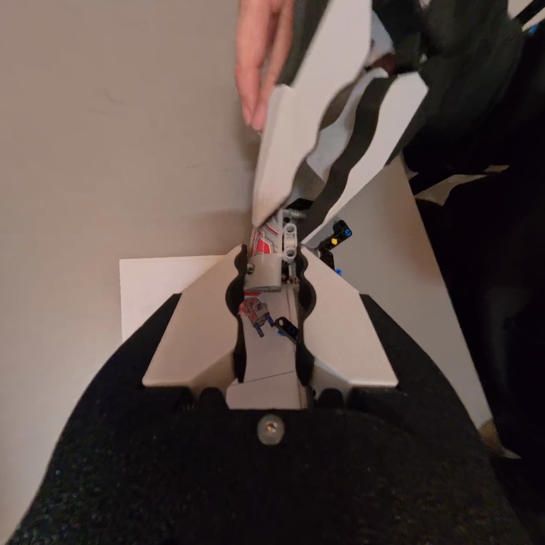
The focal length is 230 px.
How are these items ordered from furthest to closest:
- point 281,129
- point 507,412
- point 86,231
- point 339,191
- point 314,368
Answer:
point 507,412, point 86,231, point 339,191, point 281,129, point 314,368

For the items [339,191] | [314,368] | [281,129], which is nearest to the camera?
[314,368]

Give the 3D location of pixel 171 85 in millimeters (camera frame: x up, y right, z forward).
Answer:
(156, -84, 191)

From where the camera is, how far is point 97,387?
2.43 inches

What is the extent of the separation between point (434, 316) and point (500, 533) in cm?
25.2

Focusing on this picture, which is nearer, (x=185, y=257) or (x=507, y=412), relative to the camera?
(x=185, y=257)

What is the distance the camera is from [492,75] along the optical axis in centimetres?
21.3

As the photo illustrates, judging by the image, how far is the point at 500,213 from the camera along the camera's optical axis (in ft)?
0.867

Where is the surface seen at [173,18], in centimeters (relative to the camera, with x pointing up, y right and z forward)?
(22.3, -8.7, 20.1)

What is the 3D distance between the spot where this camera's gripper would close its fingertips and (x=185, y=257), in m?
0.069

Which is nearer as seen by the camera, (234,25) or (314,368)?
(314,368)

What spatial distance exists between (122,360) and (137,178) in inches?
5.95

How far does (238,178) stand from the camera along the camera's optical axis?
198 mm

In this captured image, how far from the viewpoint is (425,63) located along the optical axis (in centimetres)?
11.1

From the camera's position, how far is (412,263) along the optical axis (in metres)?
0.252

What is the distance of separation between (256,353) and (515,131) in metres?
0.340

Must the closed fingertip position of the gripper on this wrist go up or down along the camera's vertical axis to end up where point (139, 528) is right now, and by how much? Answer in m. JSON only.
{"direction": "down", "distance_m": 0.057}

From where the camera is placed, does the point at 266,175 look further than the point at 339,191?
No

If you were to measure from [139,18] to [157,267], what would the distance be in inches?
8.30

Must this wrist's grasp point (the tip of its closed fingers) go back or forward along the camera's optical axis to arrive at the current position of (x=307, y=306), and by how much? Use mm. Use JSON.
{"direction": "back", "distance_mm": 48}

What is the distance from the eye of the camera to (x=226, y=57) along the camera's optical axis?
0.213 meters

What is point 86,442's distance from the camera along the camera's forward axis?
0.051 metres

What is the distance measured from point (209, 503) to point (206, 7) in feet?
1.118

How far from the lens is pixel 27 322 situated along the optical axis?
0.137 meters

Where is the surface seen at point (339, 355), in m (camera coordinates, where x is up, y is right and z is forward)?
(-0.026, 0.021, 0.071)

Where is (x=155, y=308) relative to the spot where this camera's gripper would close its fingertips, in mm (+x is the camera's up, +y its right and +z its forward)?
(-40, -83, 9)

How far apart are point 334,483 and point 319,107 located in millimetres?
125
